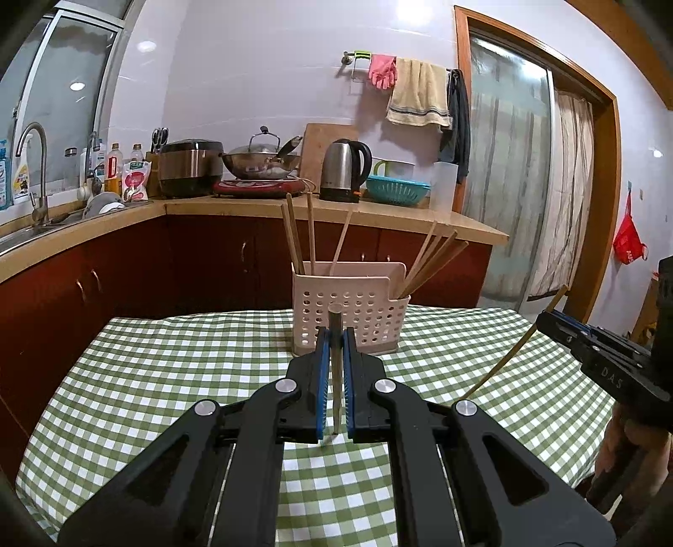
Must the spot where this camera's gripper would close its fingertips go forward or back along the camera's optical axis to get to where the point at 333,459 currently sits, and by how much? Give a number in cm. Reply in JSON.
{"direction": "forward", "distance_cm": 10.2}

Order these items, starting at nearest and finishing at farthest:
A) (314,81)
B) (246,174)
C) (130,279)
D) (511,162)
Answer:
(130,279), (246,174), (314,81), (511,162)

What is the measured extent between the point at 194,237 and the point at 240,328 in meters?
0.49

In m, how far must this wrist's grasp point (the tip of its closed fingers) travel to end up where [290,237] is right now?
0.21

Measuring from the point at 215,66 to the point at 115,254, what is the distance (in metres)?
1.23

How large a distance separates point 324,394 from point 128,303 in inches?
32.29

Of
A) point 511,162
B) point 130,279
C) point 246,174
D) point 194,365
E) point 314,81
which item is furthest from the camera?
point 511,162

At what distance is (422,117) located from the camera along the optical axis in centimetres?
99.9

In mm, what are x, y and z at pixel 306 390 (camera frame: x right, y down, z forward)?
(-10, 38, 77)

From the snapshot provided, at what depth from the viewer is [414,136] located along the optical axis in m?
1.11

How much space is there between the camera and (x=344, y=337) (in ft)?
0.38

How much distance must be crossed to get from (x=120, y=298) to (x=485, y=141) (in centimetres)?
195.9

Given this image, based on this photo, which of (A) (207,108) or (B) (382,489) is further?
(A) (207,108)

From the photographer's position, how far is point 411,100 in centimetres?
98.1

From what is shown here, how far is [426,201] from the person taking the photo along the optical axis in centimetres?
113.0

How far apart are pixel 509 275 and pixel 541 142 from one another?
39.58 inches

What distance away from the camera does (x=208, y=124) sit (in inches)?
45.11

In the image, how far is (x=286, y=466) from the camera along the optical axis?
0.22 meters

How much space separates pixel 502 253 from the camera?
1511 millimetres

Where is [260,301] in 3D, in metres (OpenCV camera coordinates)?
(-0.252, 0.097, 0.830)

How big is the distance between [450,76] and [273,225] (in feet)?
3.70

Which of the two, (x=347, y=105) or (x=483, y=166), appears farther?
(x=483, y=166)

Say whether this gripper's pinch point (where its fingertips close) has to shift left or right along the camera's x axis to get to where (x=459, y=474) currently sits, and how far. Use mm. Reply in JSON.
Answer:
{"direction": "right", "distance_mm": 31}

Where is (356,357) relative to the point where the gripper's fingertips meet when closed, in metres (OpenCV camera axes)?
(0.008, -0.001, -0.033)

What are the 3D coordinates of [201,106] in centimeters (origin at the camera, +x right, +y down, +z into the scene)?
(-77.0, -94.3, 110.7)

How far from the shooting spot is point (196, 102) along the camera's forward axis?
1.10 m

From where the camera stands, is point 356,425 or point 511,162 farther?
point 511,162
